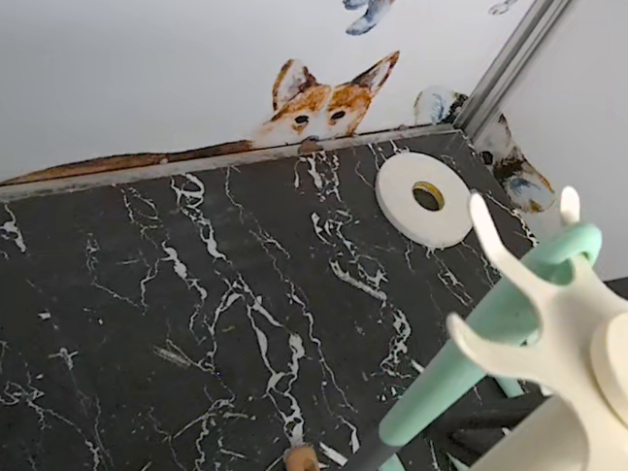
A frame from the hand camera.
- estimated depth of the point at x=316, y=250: 64.9 cm
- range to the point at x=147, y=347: 54.7 cm
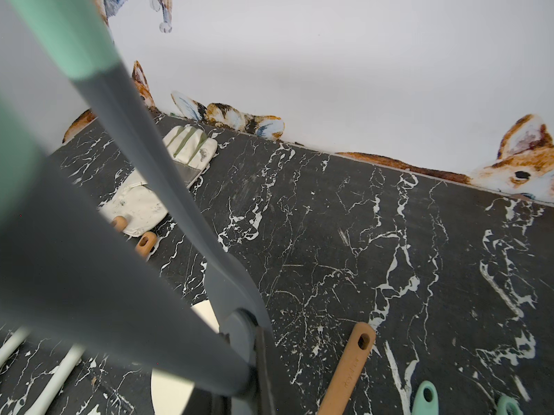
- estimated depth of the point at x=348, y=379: 24.0 cm
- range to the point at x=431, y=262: 32.6 cm
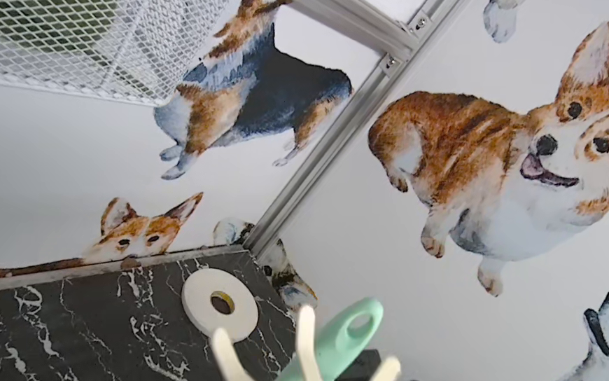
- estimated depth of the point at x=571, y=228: 58.9 cm
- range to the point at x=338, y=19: 55.5 cm
